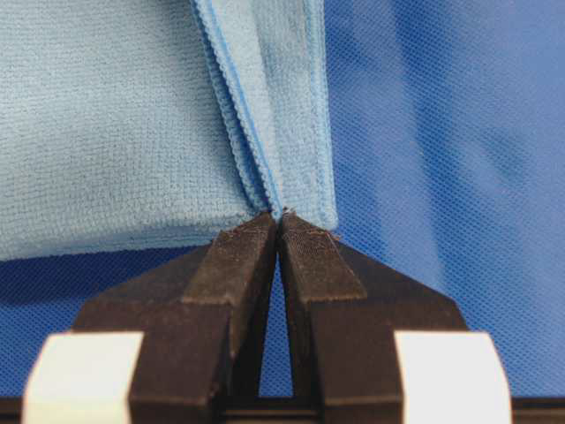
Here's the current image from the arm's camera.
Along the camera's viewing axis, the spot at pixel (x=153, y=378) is 7.2 cm out.
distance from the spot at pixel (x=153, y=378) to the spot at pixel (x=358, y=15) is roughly 14.4 cm
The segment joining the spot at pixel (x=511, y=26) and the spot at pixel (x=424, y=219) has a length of 6.7 cm.
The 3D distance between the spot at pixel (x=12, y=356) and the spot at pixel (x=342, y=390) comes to 14.7 cm.
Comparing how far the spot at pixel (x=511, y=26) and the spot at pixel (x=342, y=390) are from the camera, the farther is the spot at pixel (x=511, y=26).
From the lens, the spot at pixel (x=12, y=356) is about 18.2 cm away.
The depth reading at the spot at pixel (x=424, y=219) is 17.4 cm.
